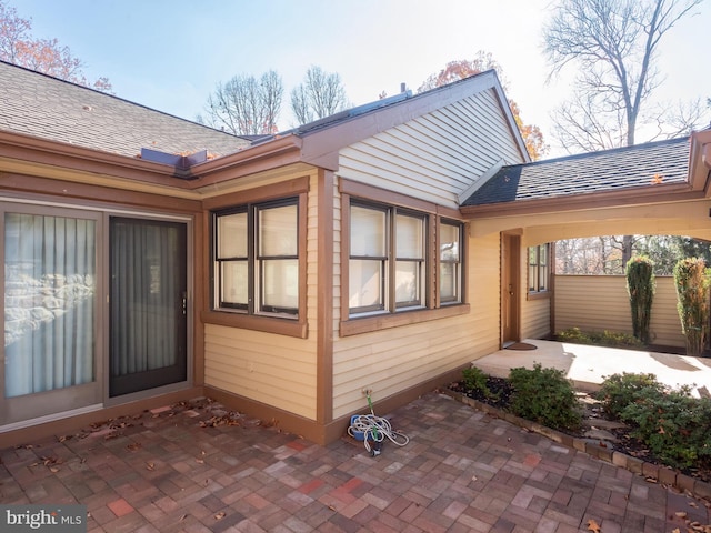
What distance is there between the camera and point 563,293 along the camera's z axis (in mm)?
9930

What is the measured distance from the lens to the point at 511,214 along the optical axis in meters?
5.62

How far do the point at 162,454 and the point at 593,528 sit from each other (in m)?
3.37

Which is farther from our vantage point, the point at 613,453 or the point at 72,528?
the point at 613,453

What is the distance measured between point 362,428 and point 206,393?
2.30 metres

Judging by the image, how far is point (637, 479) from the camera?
10.3 ft

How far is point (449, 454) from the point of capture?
11.6 feet

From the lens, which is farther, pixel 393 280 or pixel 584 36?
pixel 584 36

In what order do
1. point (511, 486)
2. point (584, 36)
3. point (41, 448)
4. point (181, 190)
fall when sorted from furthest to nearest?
point (584, 36)
point (181, 190)
point (41, 448)
point (511, 486)

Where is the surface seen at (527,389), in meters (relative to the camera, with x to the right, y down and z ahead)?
(1.85, 1.32, 4.25)

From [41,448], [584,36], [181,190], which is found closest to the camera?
[41,448]

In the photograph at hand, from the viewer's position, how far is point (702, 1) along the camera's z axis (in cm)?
1201

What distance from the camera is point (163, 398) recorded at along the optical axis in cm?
468

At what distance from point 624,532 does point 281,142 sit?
146 inches

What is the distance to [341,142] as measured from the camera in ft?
12.6

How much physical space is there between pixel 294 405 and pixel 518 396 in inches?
96.6

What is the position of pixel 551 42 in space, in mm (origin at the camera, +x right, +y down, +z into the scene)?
(7198, -8217, 14461)

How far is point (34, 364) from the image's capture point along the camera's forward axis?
151 inches

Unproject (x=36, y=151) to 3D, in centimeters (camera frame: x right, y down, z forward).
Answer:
(-260, -94, 321)

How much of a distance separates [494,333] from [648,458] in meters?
3.68

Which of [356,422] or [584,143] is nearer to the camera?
[356,422]

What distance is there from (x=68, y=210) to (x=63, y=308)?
1.00m

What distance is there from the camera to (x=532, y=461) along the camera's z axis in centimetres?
343
